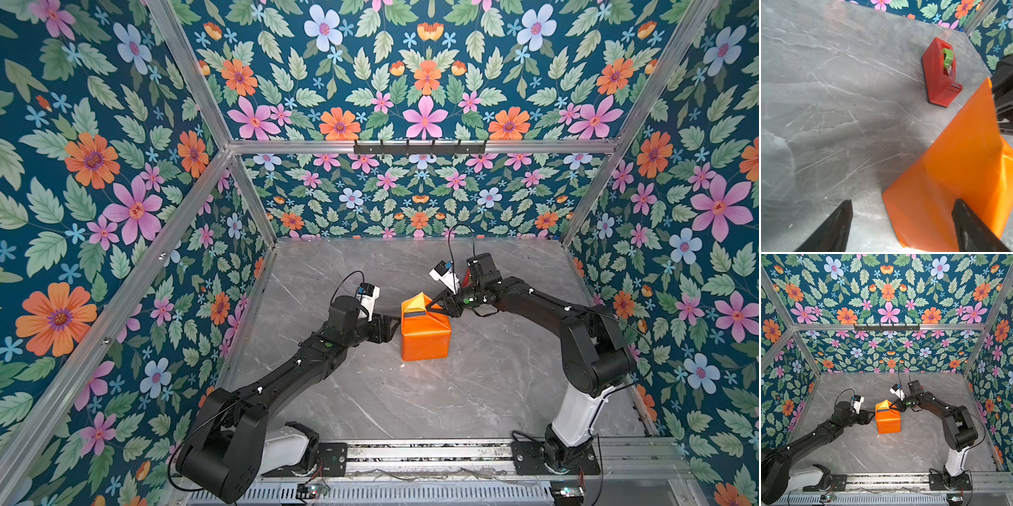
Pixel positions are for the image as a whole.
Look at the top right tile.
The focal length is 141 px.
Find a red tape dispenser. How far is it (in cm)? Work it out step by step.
Location: (940, 72)
Edges: (924, 75), (955, 69)
Apparent size = sqrt((955 - 924)^2 + (75 - 69)^2) = 32 px
Real size: about 8.0 cm
Distance from the camera = focal length * real size / apparent size = 141 * 8.0 / 32 = 35.2 cm
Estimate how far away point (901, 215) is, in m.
0.172
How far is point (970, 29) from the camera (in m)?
0.691
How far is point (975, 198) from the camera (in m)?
0.085
